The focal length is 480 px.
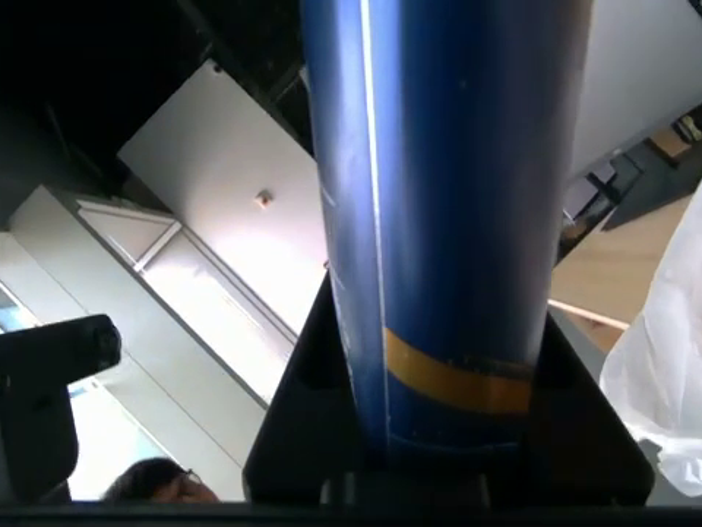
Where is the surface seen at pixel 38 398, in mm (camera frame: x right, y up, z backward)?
(-120, -52, -192)

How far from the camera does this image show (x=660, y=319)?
1.283ft

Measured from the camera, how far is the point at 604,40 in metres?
0.76

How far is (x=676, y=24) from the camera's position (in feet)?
2.10

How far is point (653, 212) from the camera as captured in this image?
31.96 inches

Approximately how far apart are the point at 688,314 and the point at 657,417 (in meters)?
0.13

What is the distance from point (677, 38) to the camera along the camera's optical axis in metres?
0.65

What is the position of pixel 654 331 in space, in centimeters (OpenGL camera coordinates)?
(25.6, -5.7, -38.3)

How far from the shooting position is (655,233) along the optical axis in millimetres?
742

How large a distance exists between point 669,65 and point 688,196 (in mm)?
208

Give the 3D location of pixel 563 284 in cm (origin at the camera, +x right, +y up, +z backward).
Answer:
(44.4, -4.5, -96.5)

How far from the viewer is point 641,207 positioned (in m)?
0.86

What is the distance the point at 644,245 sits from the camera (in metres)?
0.75

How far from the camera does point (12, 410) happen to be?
181 mm
